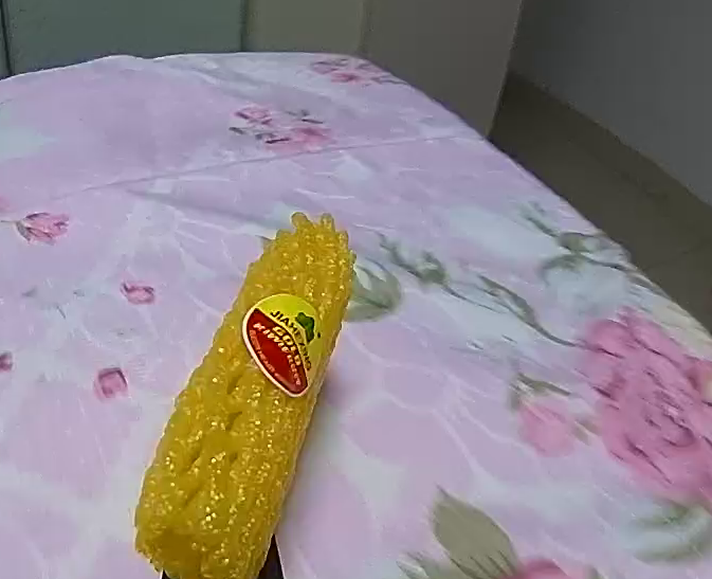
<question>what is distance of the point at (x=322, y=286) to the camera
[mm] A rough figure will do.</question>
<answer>119 mm</answer>
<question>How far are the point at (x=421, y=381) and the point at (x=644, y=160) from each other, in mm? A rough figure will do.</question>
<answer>2095 mm</answer>
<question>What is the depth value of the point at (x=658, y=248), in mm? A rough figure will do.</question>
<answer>1711 mm</answer>
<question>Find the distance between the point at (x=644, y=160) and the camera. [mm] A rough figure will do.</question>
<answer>1980 mm</answer>
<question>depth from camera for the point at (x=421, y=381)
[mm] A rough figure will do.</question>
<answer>170 mm</answer>
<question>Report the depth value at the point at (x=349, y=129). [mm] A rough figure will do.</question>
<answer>286 mm</answer>
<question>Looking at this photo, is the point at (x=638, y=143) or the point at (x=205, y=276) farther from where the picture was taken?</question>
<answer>The point at (x=638, y=143)</answer>
